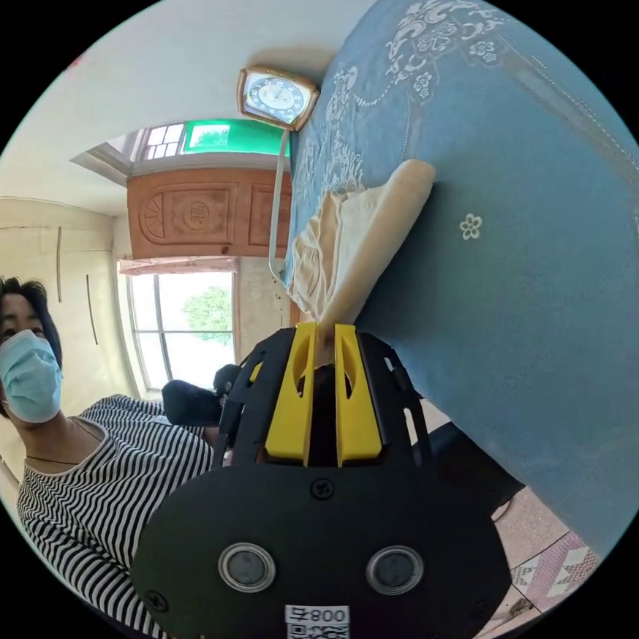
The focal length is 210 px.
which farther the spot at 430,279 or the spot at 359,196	spot at 359,196
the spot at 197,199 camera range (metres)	2.25
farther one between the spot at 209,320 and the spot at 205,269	spot at 209,320
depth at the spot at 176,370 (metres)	4.25
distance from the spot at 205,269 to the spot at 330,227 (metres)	3.83
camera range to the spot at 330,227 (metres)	0.56
